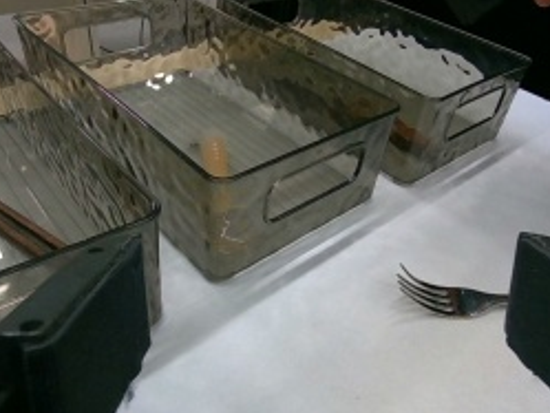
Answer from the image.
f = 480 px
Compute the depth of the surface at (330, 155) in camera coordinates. From the lens, the surface at (330, 155) is about 11.2in away.
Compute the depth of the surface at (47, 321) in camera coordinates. From the lens, the surface at (47, 321) is about 2.6in away.
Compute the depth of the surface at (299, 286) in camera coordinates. From the lens, the surface at (299, 286) is about 11.3in away.
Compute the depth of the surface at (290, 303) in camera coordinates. From the lens, the surface at (290, 303) is about 10.9in away.
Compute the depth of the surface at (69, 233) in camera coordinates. From the lens, the surface at (69, 233) is about 11.8in away.
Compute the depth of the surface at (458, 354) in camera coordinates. From the lens, the surface at (458, 354) is about 10.1in away.
